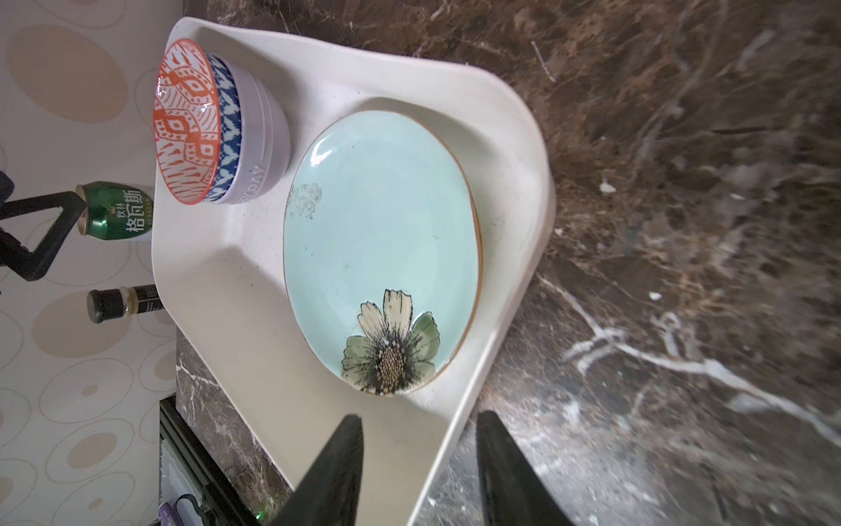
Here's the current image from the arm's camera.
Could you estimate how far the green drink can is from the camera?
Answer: 33.5 cm
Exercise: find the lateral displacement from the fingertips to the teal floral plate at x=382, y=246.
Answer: left by 2.8 cm
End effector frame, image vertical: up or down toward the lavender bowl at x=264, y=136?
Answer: up
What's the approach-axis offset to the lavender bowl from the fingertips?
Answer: 19.5 cm
